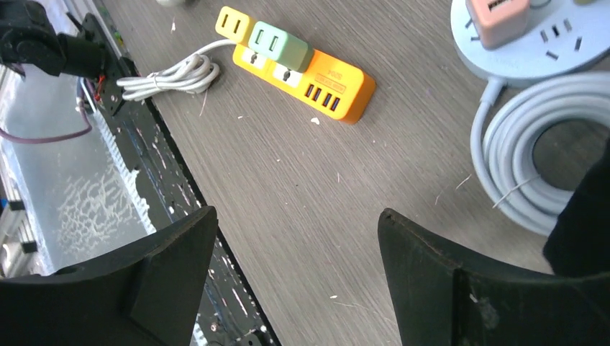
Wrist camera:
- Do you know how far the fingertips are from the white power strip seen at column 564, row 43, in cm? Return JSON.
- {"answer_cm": 20.8}
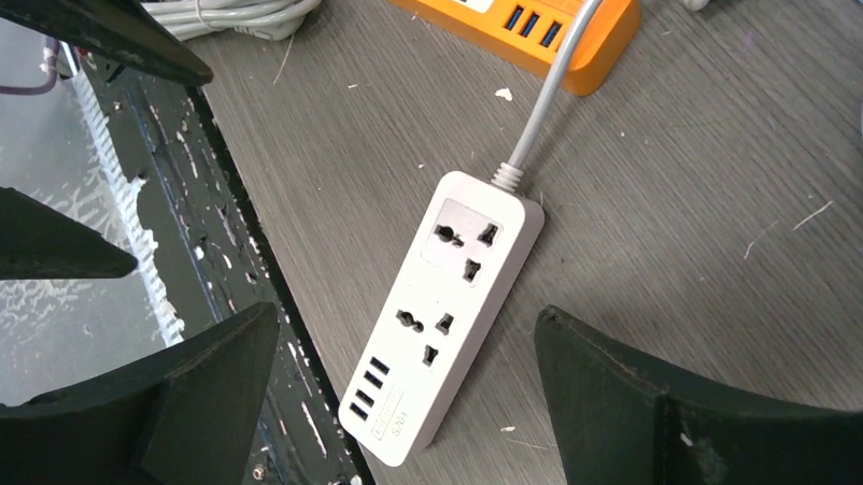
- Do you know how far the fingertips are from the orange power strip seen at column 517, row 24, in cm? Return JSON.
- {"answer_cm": 16.2}
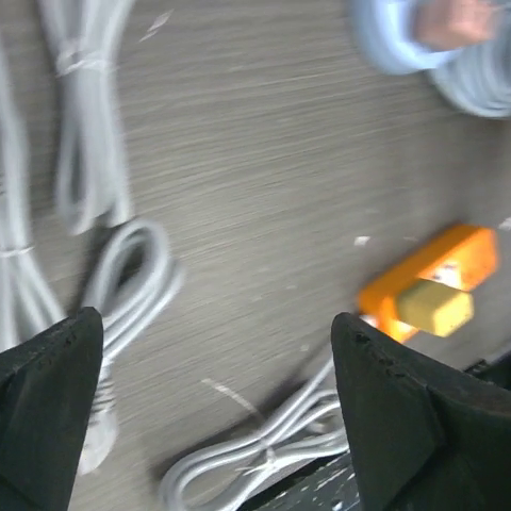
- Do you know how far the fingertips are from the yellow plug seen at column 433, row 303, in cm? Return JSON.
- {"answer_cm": 27.5}
